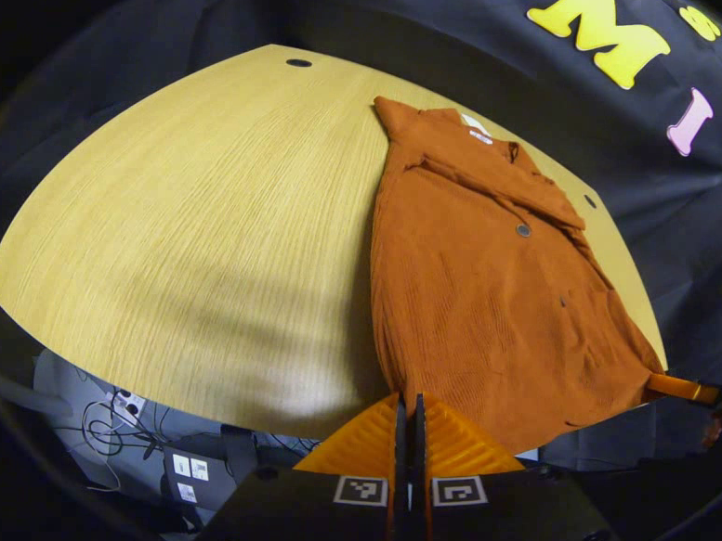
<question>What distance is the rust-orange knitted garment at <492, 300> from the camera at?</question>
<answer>Looks like 24.4 centimeters.</answer>
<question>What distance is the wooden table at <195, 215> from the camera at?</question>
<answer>Looks like 21.3 centimeters.</answer>
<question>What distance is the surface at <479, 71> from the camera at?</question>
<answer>Looks like 49.8 centimeters.</answer>
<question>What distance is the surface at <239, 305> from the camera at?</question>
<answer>Looks like 19.1 centimeters.</answer>
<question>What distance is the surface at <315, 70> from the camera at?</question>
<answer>Looks like 44.9 centimeters.</answer>
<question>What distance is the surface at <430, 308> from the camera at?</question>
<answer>Looks like 22.0 centimeters.</answer>
